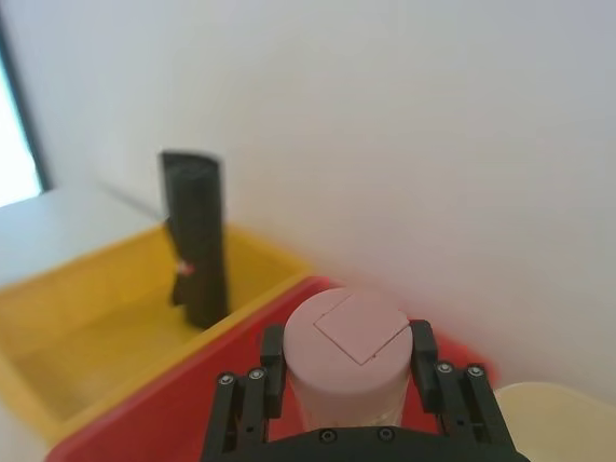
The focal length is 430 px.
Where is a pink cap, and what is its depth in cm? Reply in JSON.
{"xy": [346, 339], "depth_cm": 16.1}
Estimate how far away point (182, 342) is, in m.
0.40
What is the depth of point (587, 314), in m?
0.29
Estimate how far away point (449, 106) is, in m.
0.28
